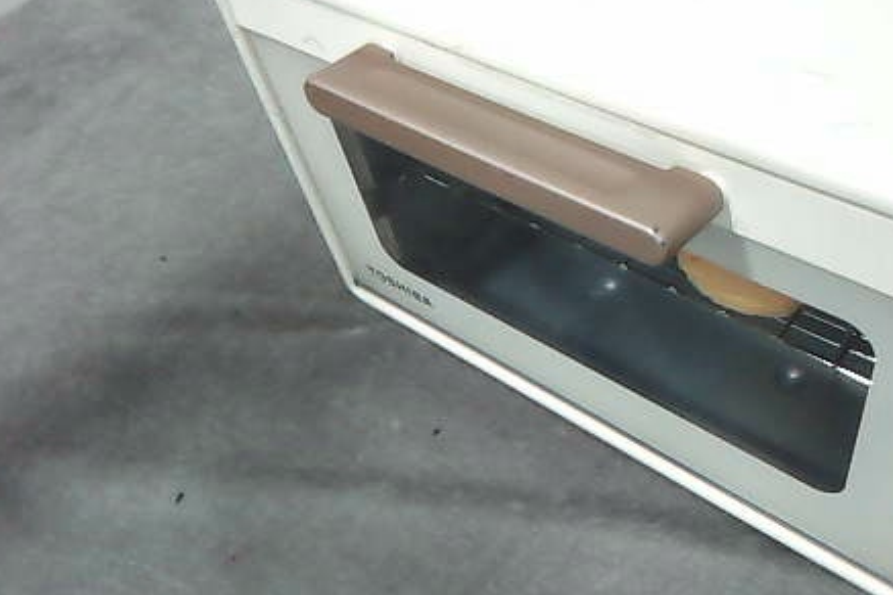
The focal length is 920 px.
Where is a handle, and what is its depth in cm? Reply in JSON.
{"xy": [640, 209], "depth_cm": 22.8}
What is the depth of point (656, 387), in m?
0.375
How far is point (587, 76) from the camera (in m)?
0.244
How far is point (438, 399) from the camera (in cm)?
45.4
